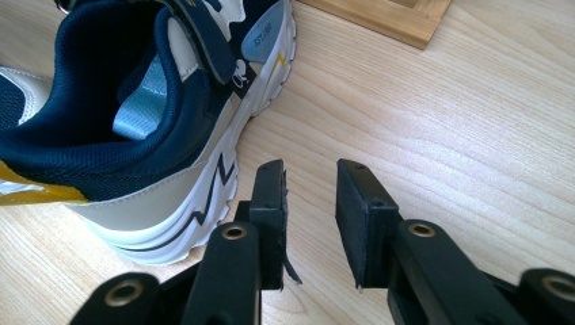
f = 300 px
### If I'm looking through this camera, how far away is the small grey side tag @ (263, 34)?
7.0 inches.

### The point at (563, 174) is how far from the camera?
6.7 inches.

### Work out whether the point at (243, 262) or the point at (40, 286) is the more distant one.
The point at (40, 286).

